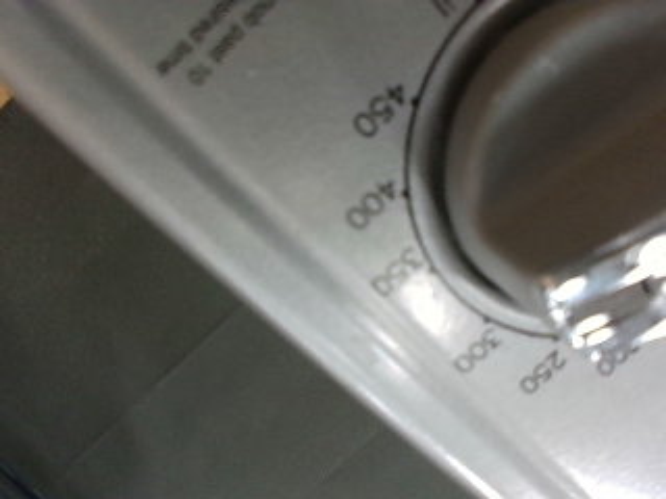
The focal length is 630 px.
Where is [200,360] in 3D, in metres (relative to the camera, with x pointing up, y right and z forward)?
(-0.075, -0.094, 0.420)

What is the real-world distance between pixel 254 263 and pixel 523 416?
39mm

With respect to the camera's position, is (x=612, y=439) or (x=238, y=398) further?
(x=238, y=398)

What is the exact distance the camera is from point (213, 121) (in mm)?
62

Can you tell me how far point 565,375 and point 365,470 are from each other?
0.38 m

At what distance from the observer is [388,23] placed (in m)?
0.06

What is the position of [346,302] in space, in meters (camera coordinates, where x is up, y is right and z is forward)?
(-0.006, 0.000, 0.069)

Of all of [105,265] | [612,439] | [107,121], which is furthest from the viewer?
[105,265]

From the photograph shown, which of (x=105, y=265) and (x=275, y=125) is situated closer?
(x=275, y=125)

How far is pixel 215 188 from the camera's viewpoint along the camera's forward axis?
0.209ft

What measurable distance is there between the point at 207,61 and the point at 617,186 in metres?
0.04

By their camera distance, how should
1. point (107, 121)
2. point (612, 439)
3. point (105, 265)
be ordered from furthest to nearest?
point (105, 265)
point (612, 439)
point (107, 121)

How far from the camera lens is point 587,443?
3.24 inches

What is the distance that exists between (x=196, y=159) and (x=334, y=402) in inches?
14.84

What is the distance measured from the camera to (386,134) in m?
0.06

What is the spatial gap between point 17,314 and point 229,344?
0.461 ft

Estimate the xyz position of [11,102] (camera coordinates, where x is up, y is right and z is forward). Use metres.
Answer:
(0.090, -0.207, 0.400)

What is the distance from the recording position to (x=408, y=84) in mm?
63

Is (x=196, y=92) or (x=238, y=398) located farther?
(x=238, y=398)

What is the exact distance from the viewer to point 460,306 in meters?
0.07

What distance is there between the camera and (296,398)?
42.2 centimetres

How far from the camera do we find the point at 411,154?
6.5 centimetres

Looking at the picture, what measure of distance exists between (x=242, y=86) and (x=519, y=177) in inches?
1.09
